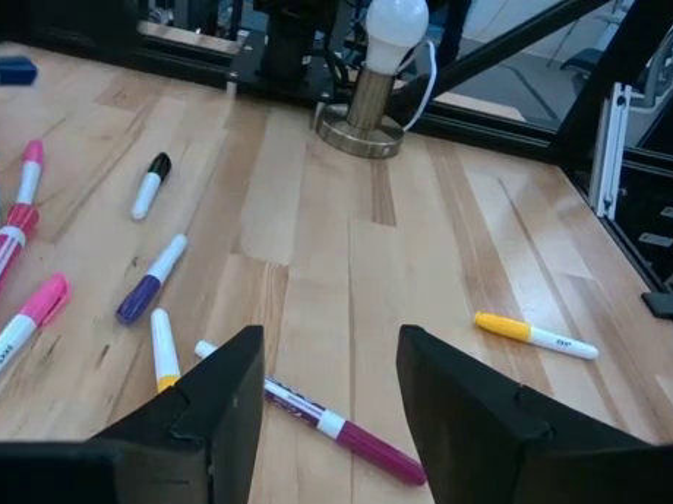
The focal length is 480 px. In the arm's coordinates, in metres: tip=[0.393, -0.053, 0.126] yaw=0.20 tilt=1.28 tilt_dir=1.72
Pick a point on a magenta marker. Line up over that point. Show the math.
Magenta marker: pixel (340, 430)
Where the gripper would land: below the picture
Gap right in the picture ≈ 0.034 m
Gap up in the picture ≈ 0.065 m
Picture right, in the arm's axes = (cos(yaw), sin(yaw)) = (cos(0.20), sin(0.20)) = (0.980, 0.199)
Picture up, in the arm's axes = (-sin(yaw), cos(yaw)) = (-0.199, 0.980)
Move = gap right × picture right + gap up × picture up = 0.034 × (0.980, 0.199) + 0.065 × (-0.199, 0.980) = (0.020, 0.070) m
Target = tip + move = (0.393, -0.053) + (0.020, 0.070) = (0.413, 0.017) m
Distance to move = √(0.020² + 0.070²) = 0.073 m
Lined up before moving (within 0.02 m)? 0.073 ≥ 0.02, so no
